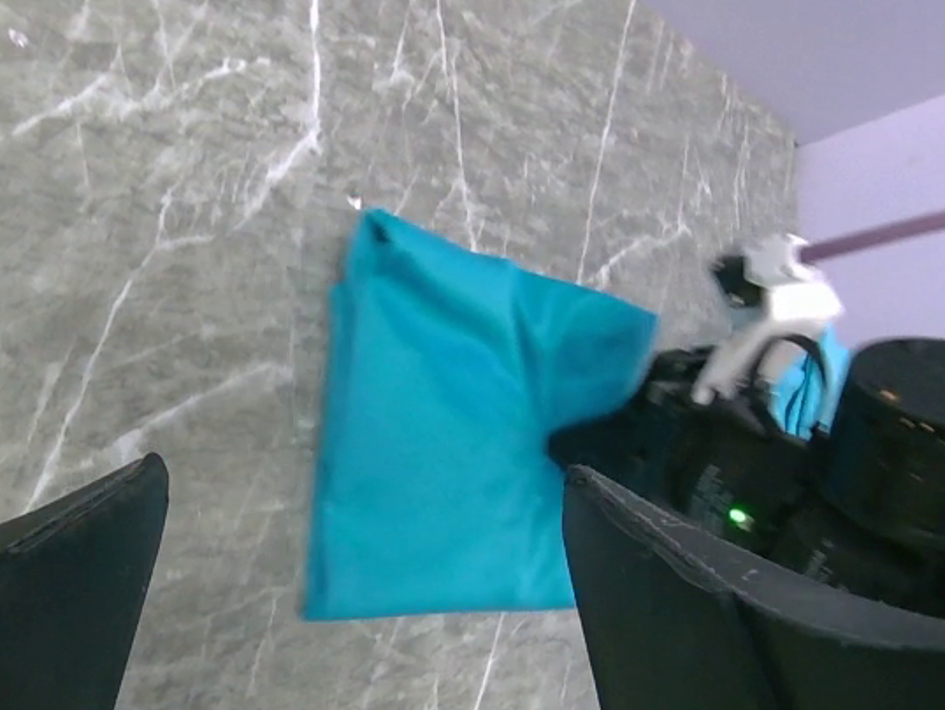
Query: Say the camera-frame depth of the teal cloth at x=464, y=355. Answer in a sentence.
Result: Along the camera's viewing axis, the teal cloth at x=464, y=355 is 40.4 cm out.
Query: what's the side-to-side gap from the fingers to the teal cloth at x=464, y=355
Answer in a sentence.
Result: Lining my fingers up with the teal cloth at x=464, y=355 takes a sideways move of 4.7 cm right.
